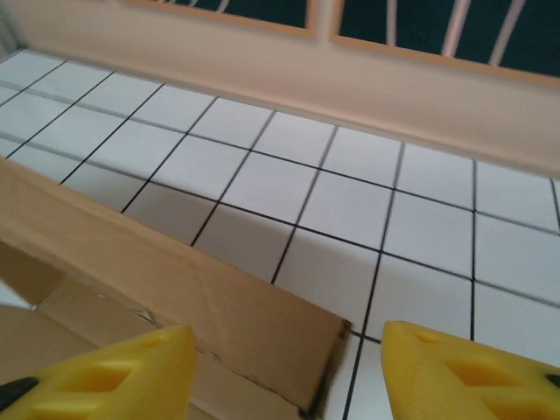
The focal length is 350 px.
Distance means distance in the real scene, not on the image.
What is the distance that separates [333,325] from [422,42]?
406 millimetres

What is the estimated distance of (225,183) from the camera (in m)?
0.44

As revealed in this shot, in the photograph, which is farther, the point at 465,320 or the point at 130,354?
the point at 465,320

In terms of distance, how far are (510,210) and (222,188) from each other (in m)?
0.36

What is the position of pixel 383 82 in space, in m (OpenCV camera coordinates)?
(0.146, -0.185, 0.485)

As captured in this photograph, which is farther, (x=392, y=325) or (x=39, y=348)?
(x=39, y=348)

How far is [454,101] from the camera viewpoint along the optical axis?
470mm

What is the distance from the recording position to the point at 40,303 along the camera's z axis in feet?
1.11

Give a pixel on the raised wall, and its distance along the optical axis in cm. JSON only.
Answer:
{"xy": [289, 337], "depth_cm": 16.6}

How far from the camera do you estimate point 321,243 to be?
389 millimetres

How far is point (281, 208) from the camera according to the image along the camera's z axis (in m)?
0.42

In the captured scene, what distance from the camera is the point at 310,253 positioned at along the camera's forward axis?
0.38 meters

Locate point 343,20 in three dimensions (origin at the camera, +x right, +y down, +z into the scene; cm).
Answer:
(8.3, -25.0, 44.5)

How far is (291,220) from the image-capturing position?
0.41m

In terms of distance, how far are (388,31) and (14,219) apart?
17.44 inches

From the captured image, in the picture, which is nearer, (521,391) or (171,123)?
(521,391)

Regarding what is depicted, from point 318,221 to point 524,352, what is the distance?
0.774 feet

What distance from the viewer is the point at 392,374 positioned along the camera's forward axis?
84 mm
